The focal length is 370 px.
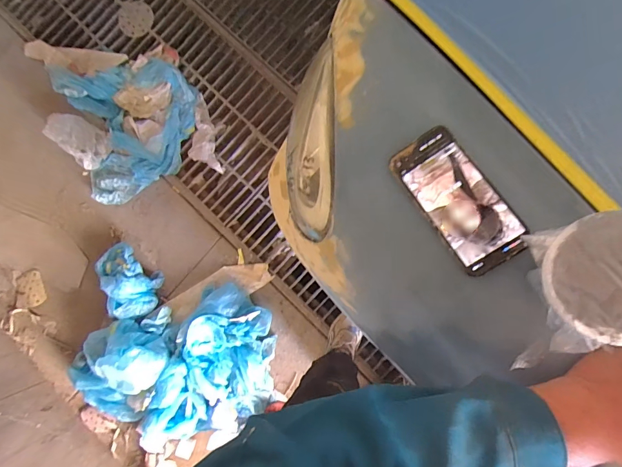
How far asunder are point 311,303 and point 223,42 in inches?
42.22

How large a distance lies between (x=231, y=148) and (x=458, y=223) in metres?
1.17

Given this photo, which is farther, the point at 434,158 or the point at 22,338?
the point at 22,338

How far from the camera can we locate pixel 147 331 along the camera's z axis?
133.4cm

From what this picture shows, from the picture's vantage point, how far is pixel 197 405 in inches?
51.64

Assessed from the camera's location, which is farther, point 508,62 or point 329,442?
point 508,62

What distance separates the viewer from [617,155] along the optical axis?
36.0cm

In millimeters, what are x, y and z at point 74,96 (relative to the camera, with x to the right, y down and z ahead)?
(-879, -510, 1359)

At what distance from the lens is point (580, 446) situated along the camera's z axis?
11.71 inches

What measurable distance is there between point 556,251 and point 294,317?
1162 millimetres

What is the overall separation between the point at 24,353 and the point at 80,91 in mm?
1071

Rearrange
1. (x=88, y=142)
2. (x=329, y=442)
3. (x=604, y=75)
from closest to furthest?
1. (x=329, y=442)
2. (x=604, y=75)
3. (x=88, y=142)

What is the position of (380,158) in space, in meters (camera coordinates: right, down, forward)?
(0.081, -0.088, 0.429)

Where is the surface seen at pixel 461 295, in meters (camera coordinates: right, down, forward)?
(0.161, 0.067, 0.393)

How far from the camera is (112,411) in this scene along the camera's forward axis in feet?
4.40

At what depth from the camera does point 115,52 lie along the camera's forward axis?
4.786 ft

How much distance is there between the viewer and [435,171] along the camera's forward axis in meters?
0.41

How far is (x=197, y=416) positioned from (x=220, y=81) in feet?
4.14

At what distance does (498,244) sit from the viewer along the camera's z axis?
1.248 feet

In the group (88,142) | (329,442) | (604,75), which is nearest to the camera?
(329,442)

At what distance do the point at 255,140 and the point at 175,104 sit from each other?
337mm

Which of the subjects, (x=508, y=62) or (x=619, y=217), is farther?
(x=508, y=62)

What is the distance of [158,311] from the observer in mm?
1377
